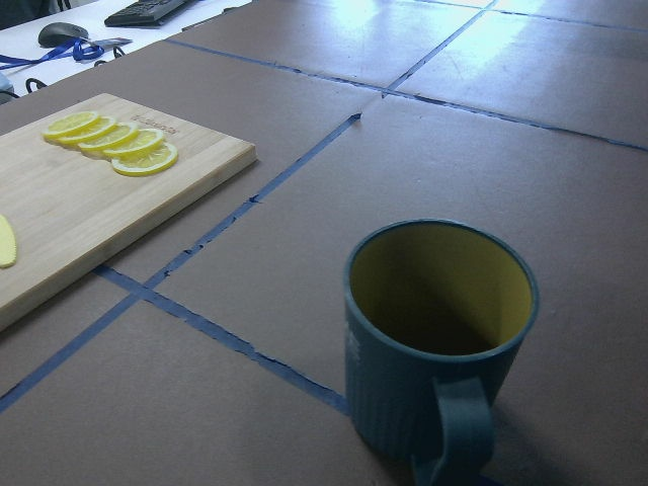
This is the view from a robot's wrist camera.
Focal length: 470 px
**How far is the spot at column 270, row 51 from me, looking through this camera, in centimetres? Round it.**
About 70 cm

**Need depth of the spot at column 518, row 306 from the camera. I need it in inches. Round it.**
About 8 in

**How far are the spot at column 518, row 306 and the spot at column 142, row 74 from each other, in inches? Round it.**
About 24 in

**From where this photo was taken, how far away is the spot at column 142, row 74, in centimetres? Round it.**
About 64 cm

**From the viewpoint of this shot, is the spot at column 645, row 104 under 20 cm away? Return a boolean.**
False

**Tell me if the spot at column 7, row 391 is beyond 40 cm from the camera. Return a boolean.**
False

